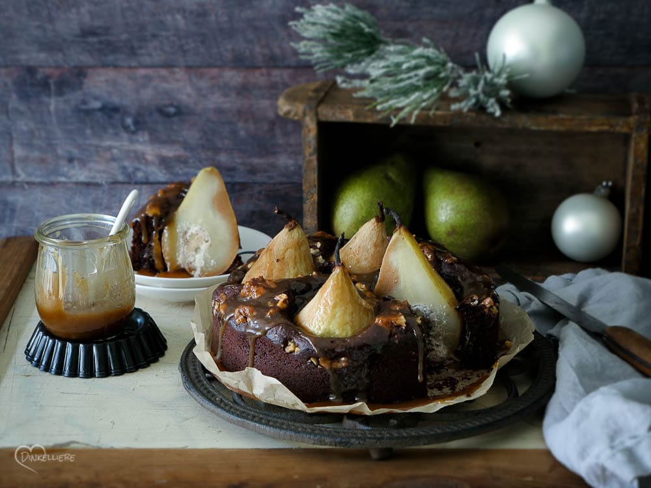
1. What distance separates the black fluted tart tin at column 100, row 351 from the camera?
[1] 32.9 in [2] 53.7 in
[1] 32.9 in
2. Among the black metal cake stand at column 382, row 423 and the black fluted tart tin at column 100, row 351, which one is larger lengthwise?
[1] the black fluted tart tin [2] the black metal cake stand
[2] the black metal cake stand
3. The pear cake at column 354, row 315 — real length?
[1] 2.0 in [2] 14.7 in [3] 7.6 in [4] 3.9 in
[3] 7.6 in
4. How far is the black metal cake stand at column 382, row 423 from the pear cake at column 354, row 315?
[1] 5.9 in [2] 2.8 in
[2] 2.8 in
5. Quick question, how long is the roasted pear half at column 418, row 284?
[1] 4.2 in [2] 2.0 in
[1] 4.2 in
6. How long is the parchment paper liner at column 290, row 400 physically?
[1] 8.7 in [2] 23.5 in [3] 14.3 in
[1] 8.7 in
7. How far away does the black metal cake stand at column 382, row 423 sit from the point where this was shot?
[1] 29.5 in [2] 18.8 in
[1] 29.5 in
